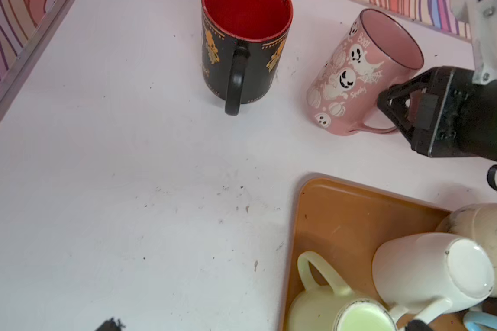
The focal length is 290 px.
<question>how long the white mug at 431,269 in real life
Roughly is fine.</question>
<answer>11 centimetres.</answer>
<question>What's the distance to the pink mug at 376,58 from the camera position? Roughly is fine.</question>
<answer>30 centimetres.</answer>
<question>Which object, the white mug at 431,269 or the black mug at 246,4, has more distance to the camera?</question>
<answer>The black mug.</answer>
